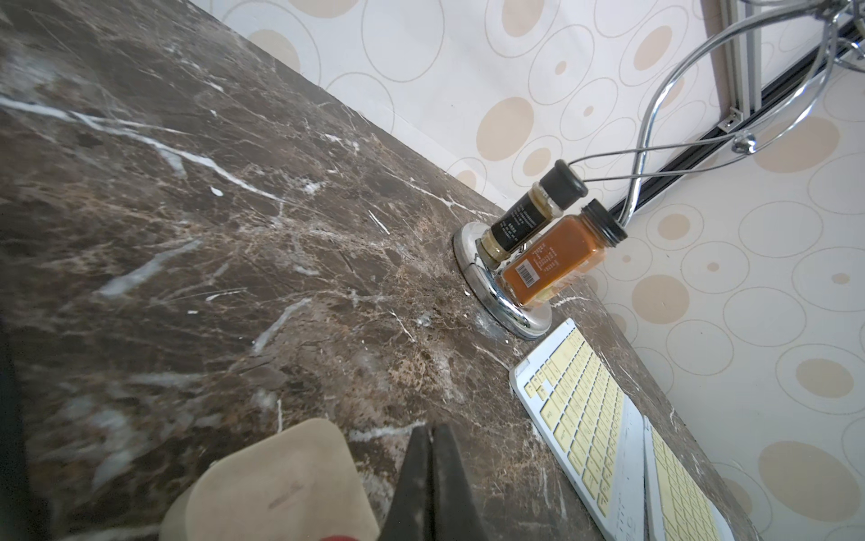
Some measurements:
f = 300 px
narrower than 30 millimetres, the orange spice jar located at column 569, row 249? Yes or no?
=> no
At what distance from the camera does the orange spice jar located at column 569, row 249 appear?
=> 10 inches
